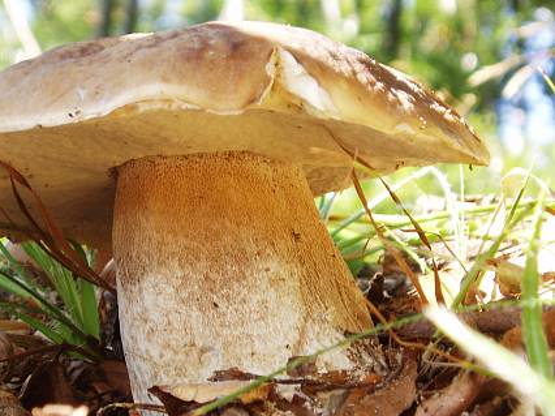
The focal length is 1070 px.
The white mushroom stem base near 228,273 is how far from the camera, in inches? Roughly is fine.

12

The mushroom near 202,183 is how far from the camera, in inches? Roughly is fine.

12

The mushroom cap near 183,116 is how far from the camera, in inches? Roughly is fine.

11

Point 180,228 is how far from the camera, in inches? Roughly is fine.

12

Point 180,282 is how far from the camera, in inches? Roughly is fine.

12

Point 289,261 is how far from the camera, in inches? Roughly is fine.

12

